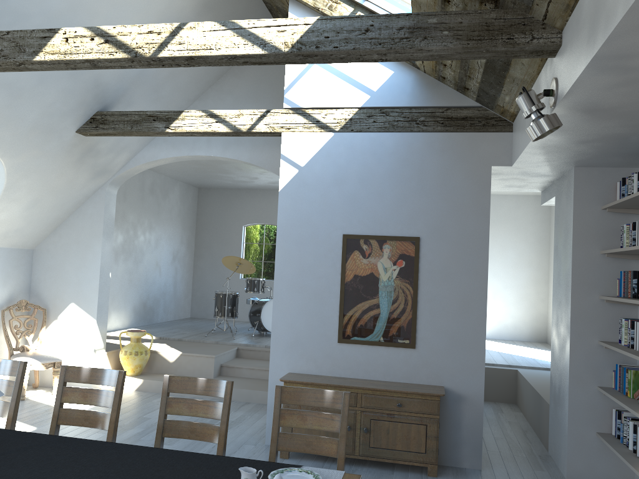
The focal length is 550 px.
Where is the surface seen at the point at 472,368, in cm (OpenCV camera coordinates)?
(140, 118, 506)

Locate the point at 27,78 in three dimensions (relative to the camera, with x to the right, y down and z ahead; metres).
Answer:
(-2.63, -1.45, 5.00)

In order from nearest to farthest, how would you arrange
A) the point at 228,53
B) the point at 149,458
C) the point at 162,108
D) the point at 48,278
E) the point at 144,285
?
the point at 149,458 → the point at 228,53 → the point at 162,108 → the point at 48,278 → the point at 144,285

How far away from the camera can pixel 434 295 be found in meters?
5.17

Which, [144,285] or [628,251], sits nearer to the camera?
[628,251]

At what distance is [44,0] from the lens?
4446 millimetres

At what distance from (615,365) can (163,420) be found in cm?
381

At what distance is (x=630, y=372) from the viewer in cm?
442

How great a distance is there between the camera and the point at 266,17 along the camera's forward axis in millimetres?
6690

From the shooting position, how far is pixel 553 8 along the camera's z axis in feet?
10.00

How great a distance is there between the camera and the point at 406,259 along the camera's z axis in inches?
206

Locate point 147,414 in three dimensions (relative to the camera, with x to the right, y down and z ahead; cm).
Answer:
(-194, 198, 625)

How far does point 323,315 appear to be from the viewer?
5364 mm

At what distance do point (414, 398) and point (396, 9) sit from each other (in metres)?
3.54

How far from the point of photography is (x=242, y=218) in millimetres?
12372

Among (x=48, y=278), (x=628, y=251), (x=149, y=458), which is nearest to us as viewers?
(x=149, y=458)

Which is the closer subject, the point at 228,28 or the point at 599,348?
the point at 228,28

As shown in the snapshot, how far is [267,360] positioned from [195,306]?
15.1ft

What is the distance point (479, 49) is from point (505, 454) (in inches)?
157

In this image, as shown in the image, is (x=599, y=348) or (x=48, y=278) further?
(x=48, y=278)

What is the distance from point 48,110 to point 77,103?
0.30 metres

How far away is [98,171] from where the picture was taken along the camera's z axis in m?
7.01

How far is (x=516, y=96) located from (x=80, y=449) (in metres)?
3.98
